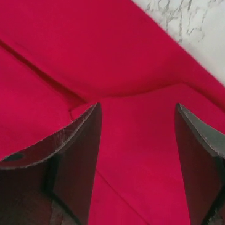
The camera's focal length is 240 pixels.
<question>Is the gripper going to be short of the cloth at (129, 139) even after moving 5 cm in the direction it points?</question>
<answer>no</answer>
